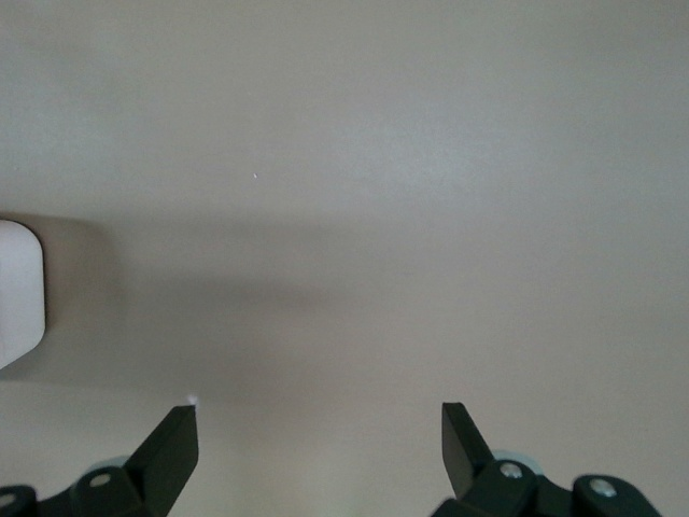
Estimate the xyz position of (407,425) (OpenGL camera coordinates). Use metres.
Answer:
(0.093, -0.254, -0.637)

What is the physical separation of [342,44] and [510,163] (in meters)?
0.28

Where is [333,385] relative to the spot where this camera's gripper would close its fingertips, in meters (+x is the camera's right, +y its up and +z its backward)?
(-0.010, -0.128, -0.464)

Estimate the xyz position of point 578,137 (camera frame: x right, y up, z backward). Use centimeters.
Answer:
(31.3, 16.6, -55.9)

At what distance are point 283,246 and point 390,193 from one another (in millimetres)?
167

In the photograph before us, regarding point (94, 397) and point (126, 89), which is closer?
point (126, 89)

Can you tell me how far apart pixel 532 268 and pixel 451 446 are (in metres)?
0.50

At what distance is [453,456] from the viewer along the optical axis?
142 mm

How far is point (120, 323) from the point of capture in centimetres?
61.7

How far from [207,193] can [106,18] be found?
25.8 centimetres

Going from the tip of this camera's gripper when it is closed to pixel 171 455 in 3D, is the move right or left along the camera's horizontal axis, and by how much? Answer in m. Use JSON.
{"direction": "left", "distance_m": 0.044}

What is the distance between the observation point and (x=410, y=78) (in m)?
0.55

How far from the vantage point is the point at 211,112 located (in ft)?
1.85

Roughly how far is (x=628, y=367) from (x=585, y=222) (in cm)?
23.2

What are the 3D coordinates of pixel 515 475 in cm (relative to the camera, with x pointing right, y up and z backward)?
(4.1, -5.3, -10.2)

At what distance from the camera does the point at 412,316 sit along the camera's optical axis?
0.61m

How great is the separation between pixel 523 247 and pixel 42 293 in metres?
0.69

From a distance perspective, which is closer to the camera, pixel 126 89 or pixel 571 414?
pixel 126 89

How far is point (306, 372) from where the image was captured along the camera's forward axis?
2.050 feet

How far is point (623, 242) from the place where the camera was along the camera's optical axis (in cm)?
58.2

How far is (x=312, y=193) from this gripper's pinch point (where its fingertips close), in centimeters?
44.4

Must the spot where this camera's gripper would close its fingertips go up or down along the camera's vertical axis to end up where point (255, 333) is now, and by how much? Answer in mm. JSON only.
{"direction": "down", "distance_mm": 48}

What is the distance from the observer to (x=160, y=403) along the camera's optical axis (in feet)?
2.09

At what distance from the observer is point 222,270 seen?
1.970 ft
